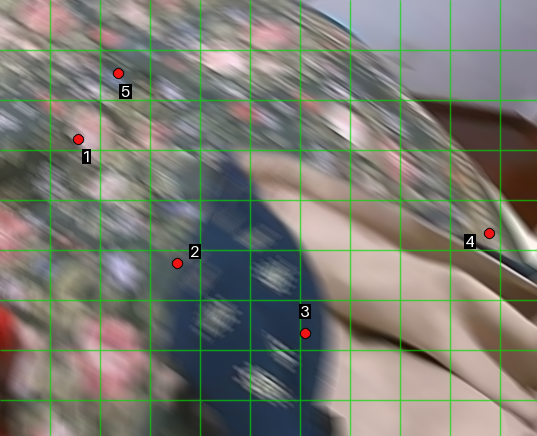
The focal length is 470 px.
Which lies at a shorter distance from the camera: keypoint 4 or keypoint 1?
keypoint 1
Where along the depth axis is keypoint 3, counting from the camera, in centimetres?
approx. 11.6 centimeters
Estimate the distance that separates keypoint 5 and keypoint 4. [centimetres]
approx. 42.8 centimeters
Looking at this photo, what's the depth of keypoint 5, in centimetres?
approx. 45.0 centimeters
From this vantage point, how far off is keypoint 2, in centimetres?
approx. 29.4 centimeters
